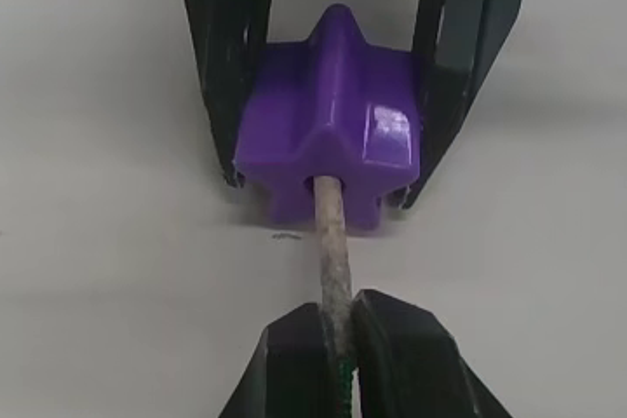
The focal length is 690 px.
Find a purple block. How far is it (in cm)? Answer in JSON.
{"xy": [333, 110], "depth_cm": 11.7}
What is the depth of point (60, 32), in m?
0.17
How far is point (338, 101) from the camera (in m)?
0.12
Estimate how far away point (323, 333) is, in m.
0.08
